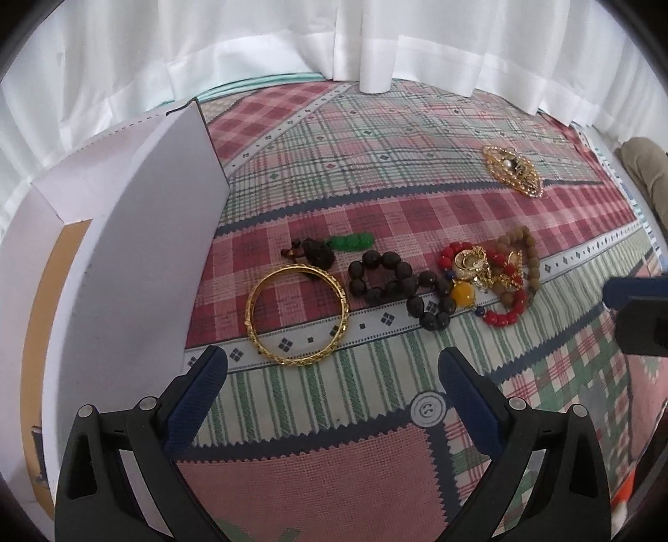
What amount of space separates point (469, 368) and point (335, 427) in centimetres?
8.5

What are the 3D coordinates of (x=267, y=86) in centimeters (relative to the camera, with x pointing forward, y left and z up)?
(31.7, 10.1, 30.1)

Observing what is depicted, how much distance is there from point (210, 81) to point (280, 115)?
0.204 metres

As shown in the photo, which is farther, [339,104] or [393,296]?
[339,104]

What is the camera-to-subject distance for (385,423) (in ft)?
0.421

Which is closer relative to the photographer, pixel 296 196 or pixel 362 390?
pixel 362 390

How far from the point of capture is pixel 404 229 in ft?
0.618

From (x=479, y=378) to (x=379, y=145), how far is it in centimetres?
23.3

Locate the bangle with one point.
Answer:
(297, 317)

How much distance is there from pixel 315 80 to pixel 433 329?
39.4 centimetres

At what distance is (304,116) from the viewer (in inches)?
10.52

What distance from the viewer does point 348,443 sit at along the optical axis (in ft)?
0.407

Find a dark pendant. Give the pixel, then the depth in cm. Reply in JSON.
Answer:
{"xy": [314, 255], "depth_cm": 17.2}

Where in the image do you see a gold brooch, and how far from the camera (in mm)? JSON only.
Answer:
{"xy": [514, 169], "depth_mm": 219}

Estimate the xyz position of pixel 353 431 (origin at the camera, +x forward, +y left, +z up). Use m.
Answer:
(0.127, -0.012, -0.088)

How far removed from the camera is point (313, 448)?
0.403 ft

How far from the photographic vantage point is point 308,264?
174 millimetres

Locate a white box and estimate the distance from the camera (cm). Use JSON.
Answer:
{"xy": [138, 233], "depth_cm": 10.2}

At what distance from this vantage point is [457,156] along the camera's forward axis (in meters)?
0.231

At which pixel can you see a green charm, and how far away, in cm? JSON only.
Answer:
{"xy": [354, 242], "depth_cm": 18.0}

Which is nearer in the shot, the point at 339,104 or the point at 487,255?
the point at 487,255

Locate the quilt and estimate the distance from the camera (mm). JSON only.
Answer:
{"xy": [334, 471], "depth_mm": 116}

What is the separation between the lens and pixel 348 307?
0.161m
